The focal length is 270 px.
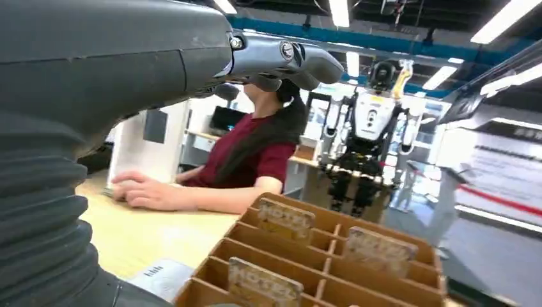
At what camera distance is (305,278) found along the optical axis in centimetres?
23.7

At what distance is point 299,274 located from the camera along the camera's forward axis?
238 mm

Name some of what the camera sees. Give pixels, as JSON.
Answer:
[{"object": "cards", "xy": [286, 219]}]

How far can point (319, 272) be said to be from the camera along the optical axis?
0.235 metres

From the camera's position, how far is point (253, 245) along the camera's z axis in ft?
0.898

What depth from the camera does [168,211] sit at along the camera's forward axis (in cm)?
57.8
